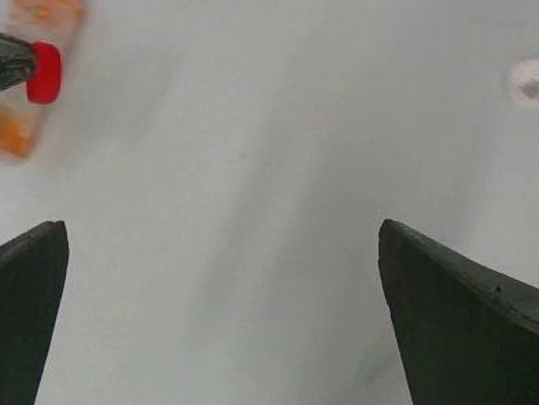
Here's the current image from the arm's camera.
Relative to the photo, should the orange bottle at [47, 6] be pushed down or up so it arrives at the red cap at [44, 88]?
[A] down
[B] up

A

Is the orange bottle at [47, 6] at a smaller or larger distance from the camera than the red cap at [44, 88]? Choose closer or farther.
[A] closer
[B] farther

B

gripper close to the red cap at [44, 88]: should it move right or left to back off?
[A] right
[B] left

A

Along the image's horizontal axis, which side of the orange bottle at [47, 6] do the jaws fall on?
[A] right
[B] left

A

